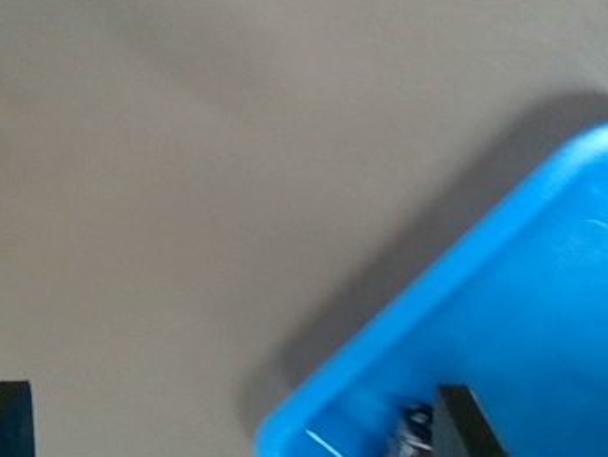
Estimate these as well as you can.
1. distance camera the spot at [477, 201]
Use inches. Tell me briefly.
Maybe 13.0 in.
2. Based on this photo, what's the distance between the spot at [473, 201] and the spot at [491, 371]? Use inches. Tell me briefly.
Around 3.7 in, point to point.
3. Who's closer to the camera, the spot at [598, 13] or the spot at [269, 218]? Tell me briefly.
The spot at [598, 13].
